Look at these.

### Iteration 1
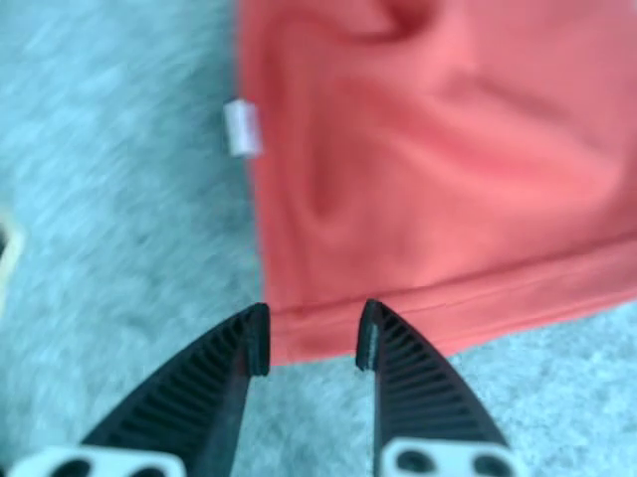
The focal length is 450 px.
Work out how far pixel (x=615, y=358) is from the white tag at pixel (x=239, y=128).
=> Around 15.3 cm
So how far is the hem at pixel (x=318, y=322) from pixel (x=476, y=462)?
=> Around 7.9 cm
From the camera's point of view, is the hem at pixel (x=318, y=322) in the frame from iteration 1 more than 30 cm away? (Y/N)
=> N
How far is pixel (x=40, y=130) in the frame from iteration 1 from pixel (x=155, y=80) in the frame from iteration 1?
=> Around 4.2 cm

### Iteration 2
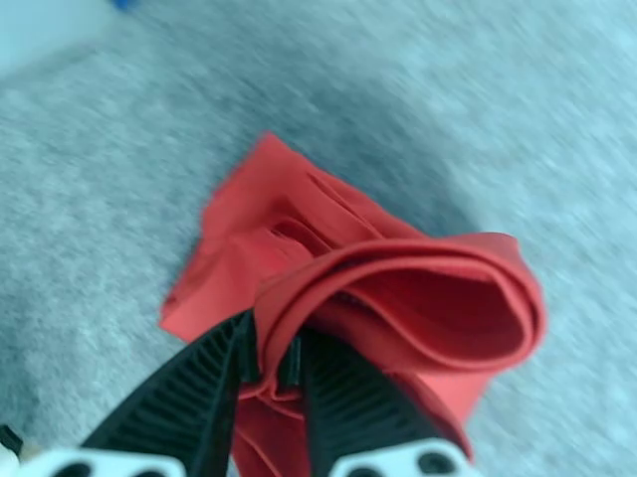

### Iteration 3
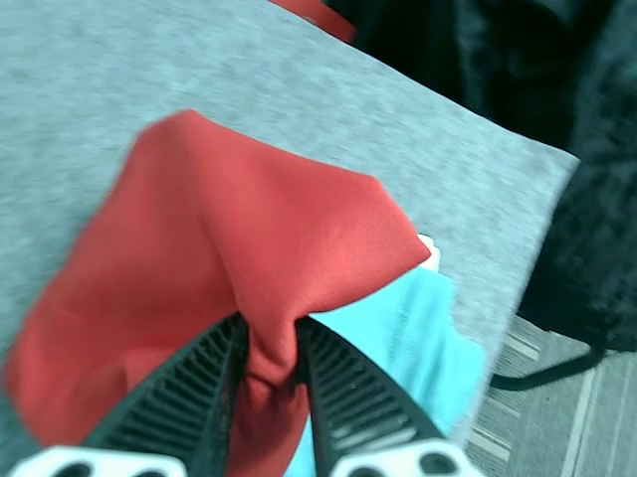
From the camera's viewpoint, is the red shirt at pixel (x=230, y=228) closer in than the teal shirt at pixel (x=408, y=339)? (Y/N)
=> Y

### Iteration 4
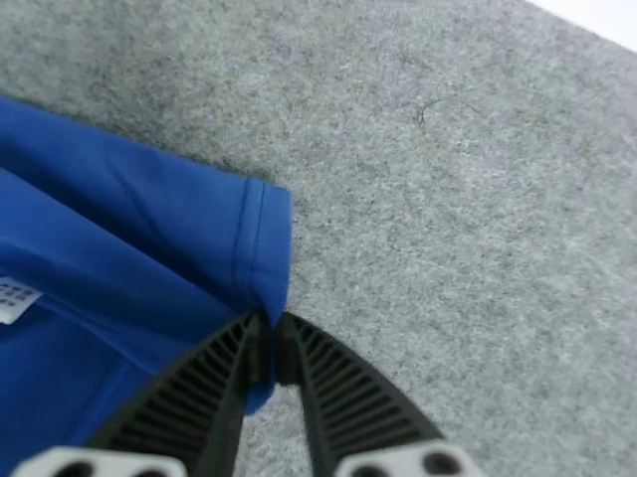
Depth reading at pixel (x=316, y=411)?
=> Around 9.1 cm
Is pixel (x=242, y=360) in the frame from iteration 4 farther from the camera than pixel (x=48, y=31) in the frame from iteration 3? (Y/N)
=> N

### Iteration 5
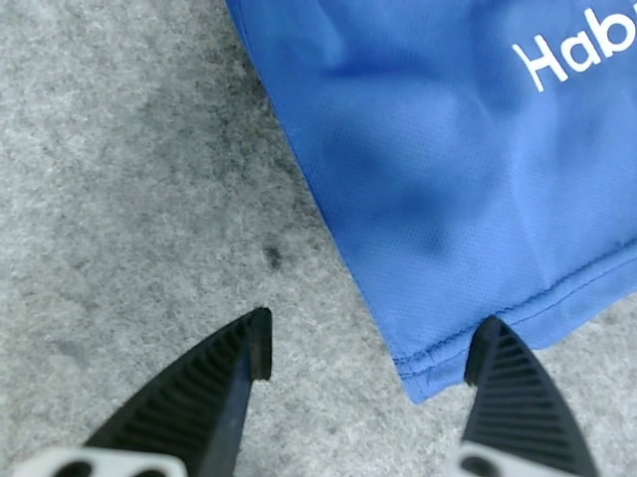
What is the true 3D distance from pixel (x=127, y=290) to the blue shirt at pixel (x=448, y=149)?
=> Around 12.3 cm
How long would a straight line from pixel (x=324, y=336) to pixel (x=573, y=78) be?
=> Around 13.3 cm
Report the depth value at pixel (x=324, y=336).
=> Around 16.2 cm
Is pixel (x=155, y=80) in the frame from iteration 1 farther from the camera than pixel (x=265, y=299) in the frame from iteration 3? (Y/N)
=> Y
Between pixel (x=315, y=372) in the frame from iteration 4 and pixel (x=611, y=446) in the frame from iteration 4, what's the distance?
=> Around 14.2 cm
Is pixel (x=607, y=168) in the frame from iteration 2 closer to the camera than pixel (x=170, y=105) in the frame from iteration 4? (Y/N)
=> N
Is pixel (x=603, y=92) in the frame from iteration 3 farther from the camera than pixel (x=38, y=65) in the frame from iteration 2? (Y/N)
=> Y
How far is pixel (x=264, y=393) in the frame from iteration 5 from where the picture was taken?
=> Around 15.9 cm
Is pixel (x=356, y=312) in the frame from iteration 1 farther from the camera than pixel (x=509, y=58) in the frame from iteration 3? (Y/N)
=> N
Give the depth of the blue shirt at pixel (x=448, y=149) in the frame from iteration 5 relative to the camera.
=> Around 16.0 cm
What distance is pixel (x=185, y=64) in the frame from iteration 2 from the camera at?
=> Around 25.0 cm
